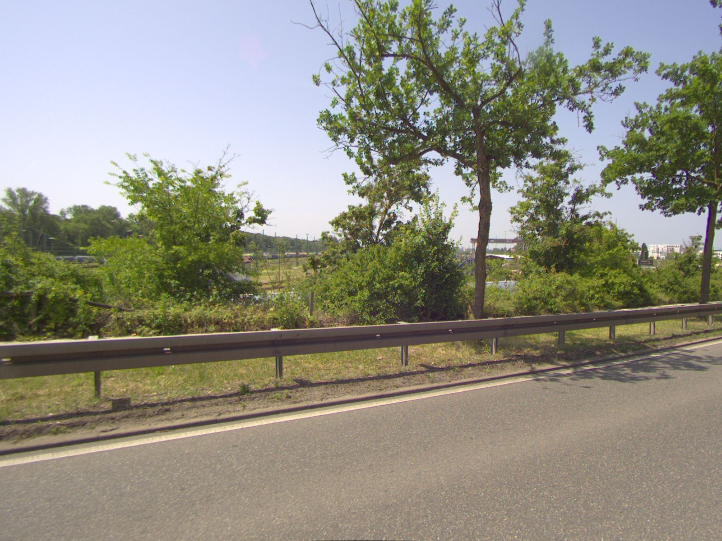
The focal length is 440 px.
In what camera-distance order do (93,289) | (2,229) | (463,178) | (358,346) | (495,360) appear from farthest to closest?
(463,178) > (93,289) > (2,229) > (495,360) > (358,346)

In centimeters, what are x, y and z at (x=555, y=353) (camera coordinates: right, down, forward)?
(343, 141, 781)

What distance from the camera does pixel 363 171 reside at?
10020mm

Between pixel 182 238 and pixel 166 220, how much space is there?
548 millimetres

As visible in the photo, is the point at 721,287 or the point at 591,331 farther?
the point at 721,287

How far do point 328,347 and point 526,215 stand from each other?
1752cm

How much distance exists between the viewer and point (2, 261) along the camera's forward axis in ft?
24.6

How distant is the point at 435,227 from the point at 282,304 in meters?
4.51

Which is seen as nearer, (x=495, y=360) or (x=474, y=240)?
(x=495, y=360)

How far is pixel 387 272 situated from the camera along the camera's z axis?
37.5ft

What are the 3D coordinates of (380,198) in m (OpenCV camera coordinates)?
(0.83, -2.98, 19.19)

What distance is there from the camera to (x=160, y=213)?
33.7 ft

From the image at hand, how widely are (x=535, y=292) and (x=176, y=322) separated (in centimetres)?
1119

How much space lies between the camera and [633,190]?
15.1 metres

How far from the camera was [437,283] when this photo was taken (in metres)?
11.8

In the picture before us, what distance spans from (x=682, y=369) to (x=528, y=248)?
1279 cm

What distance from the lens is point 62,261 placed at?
849cm

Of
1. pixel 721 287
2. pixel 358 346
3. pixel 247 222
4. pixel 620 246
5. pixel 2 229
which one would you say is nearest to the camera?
pixel 358 346

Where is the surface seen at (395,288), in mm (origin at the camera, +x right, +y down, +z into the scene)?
(870, 446, 11175)

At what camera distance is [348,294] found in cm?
1315

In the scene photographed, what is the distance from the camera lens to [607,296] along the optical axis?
57.0 ft

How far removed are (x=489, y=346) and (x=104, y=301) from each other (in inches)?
298

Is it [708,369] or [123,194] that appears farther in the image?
[123,194]
